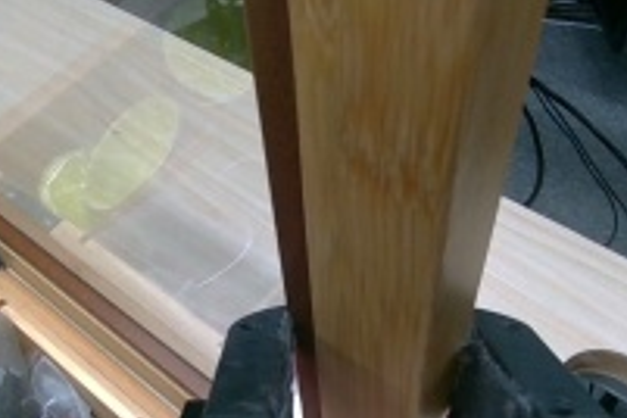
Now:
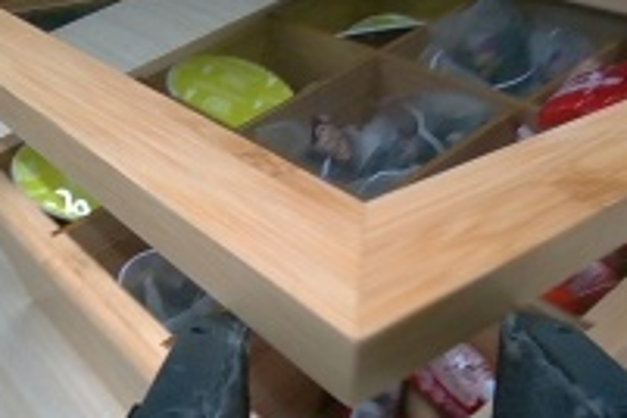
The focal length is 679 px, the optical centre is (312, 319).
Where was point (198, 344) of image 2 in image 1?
on the gripper
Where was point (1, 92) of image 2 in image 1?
out of view
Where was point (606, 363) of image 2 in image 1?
on the gripper
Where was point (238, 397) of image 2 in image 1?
on the gripper
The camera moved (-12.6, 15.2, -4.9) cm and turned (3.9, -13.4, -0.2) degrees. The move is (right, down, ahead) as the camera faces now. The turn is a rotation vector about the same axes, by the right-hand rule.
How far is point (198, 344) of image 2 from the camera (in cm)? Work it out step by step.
In image 1: it moves with the camera, so can't triangulate
Depth ~ 8.3 cm
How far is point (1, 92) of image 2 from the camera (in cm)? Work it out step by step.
In image 1: out of view, so can't triangulate
Depth ~ 16.2 cm
